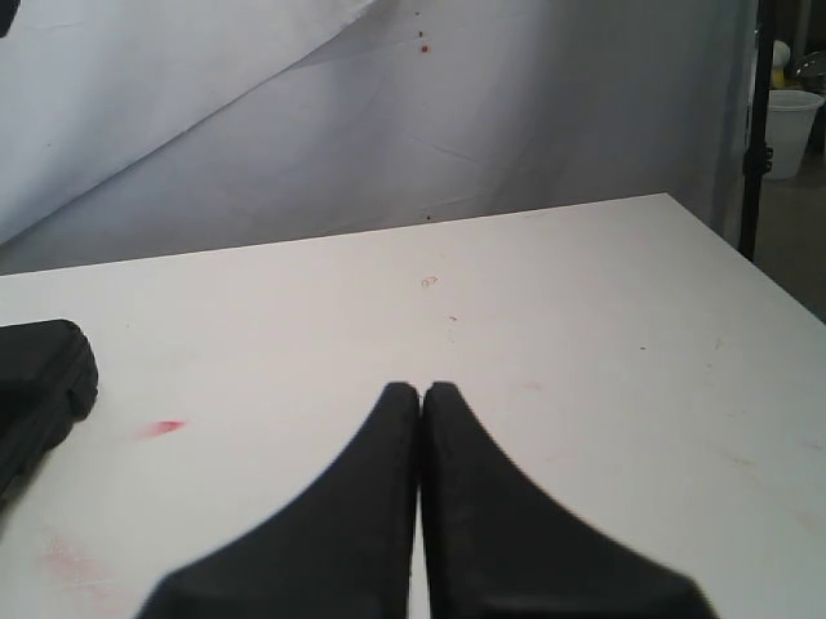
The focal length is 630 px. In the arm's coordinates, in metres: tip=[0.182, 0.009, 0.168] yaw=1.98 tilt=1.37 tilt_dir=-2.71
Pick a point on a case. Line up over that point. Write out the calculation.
Case: pixel (39, 374)
Spot straight below the gripper: below the picture
Gap right in the picture ≈ -0.260 m
Gap up in the picture ≈ 0.243 m
Picture right, in the arm's axes = (cos(yaw), sin(yaw)) = (cos(1.98), sin(1.98)) = (-0.398, 0.917)
Picture up, in the arm's axes = (-sin(yaw), cos(yaw)) = (-0.917, -0.398)
Move = gap right × picture right + gap up × picture up = -0.260 × (-0.398, 0.917) + 0.243 × (-0.917, -0.398) = (-0.119, -0.335) m
New position = tip + move = (0.182, 0.009) + (-0.119, -0.335) = (0.063, -0.326) m
Length of the move = √((-0.119)² + (-0.335)²) = 0.356 m
Lined up to begin with (within 0.02 m)? 0.356 ≥ 0.02, so no
